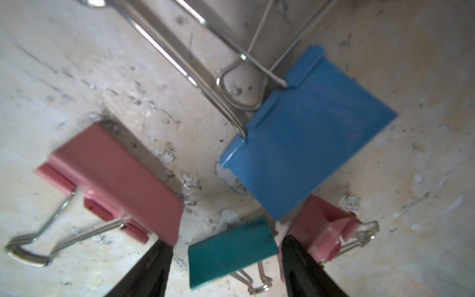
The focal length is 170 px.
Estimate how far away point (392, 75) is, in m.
0.073
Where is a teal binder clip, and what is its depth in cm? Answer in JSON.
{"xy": [220, 256], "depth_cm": 9.0}
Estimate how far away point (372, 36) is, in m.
0.064
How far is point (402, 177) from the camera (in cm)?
10.6
